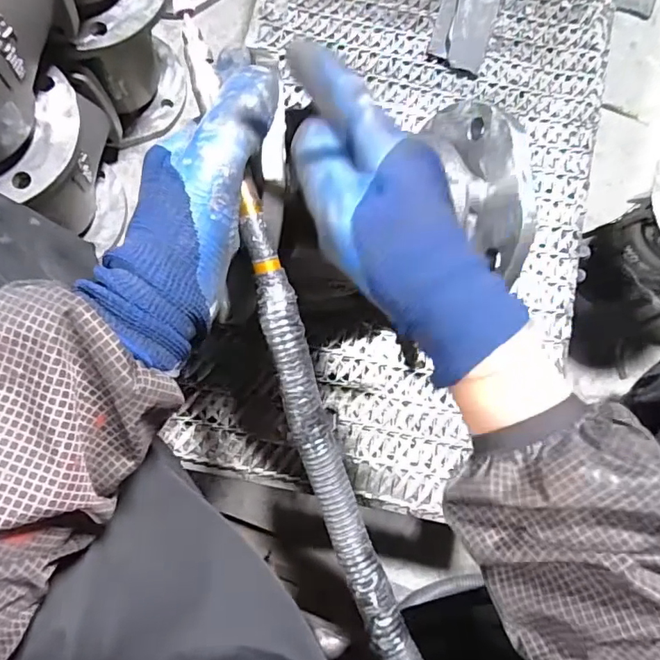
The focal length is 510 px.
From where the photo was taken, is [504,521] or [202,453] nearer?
[504,521]

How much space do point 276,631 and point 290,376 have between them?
0.183 metres

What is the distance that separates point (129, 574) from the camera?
27.8cm

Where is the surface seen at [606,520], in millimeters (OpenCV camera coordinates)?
(112, 78, 215)

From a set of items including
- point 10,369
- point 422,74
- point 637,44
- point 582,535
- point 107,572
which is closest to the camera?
point 10,369

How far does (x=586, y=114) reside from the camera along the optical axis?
1.813ft

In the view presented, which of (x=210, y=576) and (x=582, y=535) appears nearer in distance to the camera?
(x=582, y=535)

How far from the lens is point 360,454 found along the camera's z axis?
484mm

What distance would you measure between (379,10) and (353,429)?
1.454 ft

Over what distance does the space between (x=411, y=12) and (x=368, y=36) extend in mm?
56

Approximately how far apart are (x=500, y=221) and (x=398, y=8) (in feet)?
1.091

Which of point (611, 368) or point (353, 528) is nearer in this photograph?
point (353, 528)

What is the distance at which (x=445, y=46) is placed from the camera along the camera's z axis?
0.541 meters

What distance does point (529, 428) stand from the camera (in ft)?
0.753

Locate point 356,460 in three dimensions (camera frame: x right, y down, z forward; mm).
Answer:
(24, 122, 483)

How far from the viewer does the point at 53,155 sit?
47.6 cm

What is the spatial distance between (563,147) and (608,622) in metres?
0.481

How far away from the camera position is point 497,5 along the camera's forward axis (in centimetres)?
55.7

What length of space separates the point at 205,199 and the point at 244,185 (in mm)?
46

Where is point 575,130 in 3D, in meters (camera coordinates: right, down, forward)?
(0.259, -0.211, 0.551)

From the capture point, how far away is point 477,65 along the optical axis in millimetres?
547

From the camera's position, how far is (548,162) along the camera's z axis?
0.549 meters

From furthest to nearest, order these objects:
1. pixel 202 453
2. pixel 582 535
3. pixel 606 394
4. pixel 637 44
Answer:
pixel 637 44 → pixel 606 394 → pixel 202 453 → pixel 582 535
